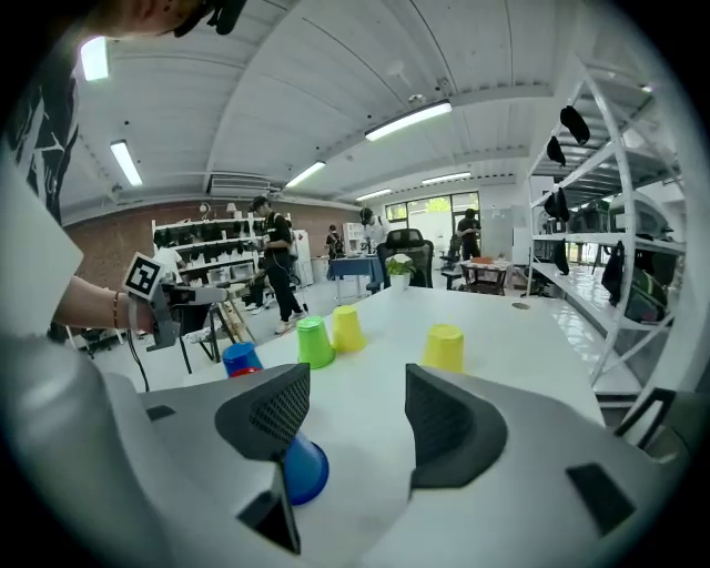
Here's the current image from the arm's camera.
Give the depth of the spot at (230,239) relative to the camera.
A) 294 centimeters
B) 142 centimeters
A
Give the depth of the spot at (320,162) relative to the camera.
A) 250 centimeters
B) 704 centimeters
C) 420 centimeters
D) 149 centimeters
A
Give the depth of the spot at (372,362) relative to the camera.
A) 28 centimeters
B) 224 centimeters
C) 112 centimeters
D) 56 centimeters
A
Give the depth of the spot at (436,146) relative to the camera.
A) 495 centimeters
B) 950 centimeters
C) 258 centimeters
C
Give the depth of the spot at (214,200) relative to the camera.
A) 540 centimeters
B) 292 centimeters
B
Give the depth of the spot at (430,199) relative to the camera.
A) 249 centimeters
B) 446 centimeters
C) 77 centimeters
D) 139 centimeters
B
Less than 600 centimeters between the lens and the spot at (277,198)?
A) No
B) Yes
B
what's the real distance the spot at (320,162) to the spot at (230,239)
A) 234 centimeters
B) 465 centimeters
A
